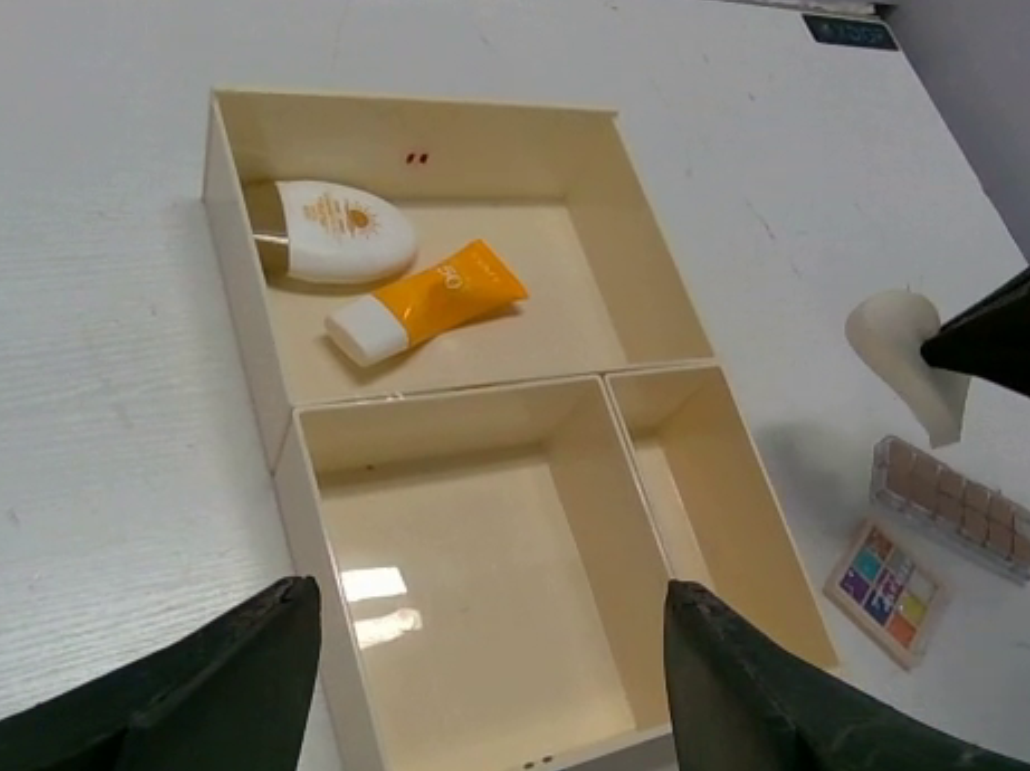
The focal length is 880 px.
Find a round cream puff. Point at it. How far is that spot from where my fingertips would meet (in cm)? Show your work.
Where the fingertips would meet: at (487, 596), depth ≈ 14.9 cm
Round cream puff: at (905, 347), depth ≈ 44.8 cm
Ahead = object depth - fingertip depth = 44.8 - 14.9 = 29.9 cm
Right of the fingertips ≈ 20.4 cm
Down from the fingertips ≈ -9.4 cm
Straight-line distance = √(ahead² + right² + down²) = √(29.9² + 20.4² + (-9.4)²) = 37.4 cm
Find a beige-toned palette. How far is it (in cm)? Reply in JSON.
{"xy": [959, 503], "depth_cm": 57.6}
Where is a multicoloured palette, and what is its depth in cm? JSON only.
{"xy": [885, 591], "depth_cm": 52.8}
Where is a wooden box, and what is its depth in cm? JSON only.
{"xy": [282, 432], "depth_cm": 37.5}
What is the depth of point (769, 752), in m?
0.084
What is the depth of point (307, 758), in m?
0.374
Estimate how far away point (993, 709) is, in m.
0.530
